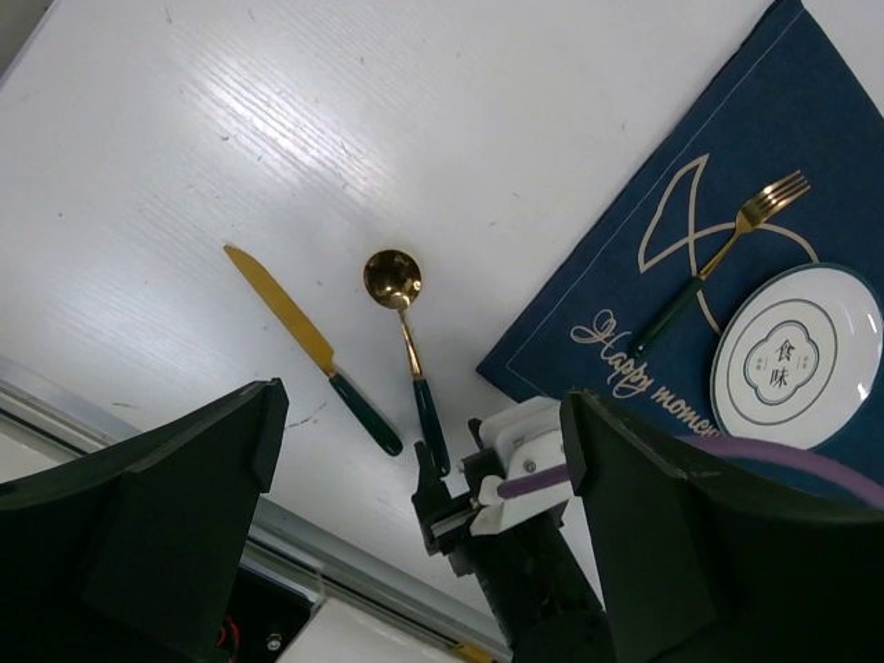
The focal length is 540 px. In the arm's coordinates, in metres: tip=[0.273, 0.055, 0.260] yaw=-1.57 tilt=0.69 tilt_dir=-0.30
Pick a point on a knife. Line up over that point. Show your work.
Knife: pixel (293, 318)
Where the gripper would land: (353, 282)
Error right in the image ≈ -0.043 m
Error up in the image ≈ -0.025 m
Image right, in the arm's axes = (cos(yaw), sin(yaw)) = (cos(-1.57), sin(-1.57)) = (0.001, -1.000)
Image up, in the arm's axes = (-sin(yaw), cos(yaw)) = (1.000, 0.001)
Move = error right × image right + error up × image up = -0.043 × (0.001, -1.000) + (-0.025) × (1.000, 0.001) = (-0.025, 0.043) m
Target = tip + move = (0.273, 0.055) + (-0.025, 0.043) = (0.248, 0.098) m
Length of the move = √((-0.025)² + 0.043²) = 0.050 m
Already lined up (within 0.02 m)? 0.050 ≥ 0.02, so no
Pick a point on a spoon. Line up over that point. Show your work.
Spoon: pixel (391, 276)
Where the gripper would land: (353, 282)
Error right in the image ≈ 0.027 m
Error up in the image ≈ 0.004 m
Image right, in the arm's axes = (cos(yaw), sin(yaw)) = (cos(-1.57), sin(-1.57)) = (0.001, -1.000)
Image up, in the arm's axes = (-sin(yaw), cos(yaw)) = (1.000, 0.001)
Move = error right × image right + error up × image up = 0.027 × (0.001, -1.000) + 0.004 × (1.000, 0.001) = (0.004, -0.027) m
Target = tip + move = (0.273, 0.055) + (0.004, -0.027) = (0.277, 0.028) m
Length of the move = √(0.004² + (-0.027)²) = 0.027 m
Already lined up (within 0.02 m)? 0.027 ≥ 0.02, so no
